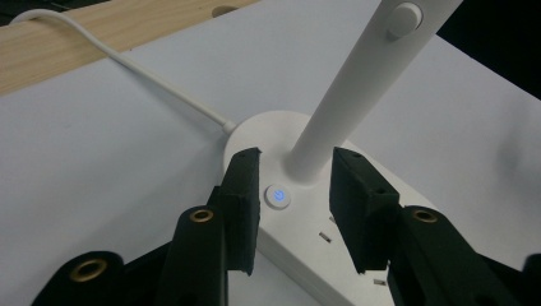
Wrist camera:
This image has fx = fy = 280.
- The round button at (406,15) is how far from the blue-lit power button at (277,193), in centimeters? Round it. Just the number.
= 11
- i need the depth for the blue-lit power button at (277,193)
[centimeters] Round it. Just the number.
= 16
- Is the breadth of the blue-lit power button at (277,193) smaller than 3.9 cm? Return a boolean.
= True
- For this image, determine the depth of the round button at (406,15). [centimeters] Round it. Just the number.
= 9
